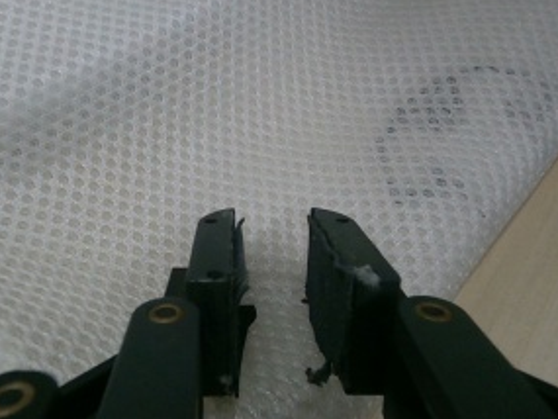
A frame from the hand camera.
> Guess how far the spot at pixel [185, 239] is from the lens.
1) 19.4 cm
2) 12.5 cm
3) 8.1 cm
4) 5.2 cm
2
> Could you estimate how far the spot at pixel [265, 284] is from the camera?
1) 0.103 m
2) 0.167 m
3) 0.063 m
1
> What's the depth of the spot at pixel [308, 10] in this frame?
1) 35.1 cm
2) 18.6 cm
2
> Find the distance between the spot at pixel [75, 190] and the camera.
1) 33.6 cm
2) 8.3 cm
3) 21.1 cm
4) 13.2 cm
4
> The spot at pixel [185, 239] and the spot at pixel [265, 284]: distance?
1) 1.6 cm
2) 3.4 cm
2
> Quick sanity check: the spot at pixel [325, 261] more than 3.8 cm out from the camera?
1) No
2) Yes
2
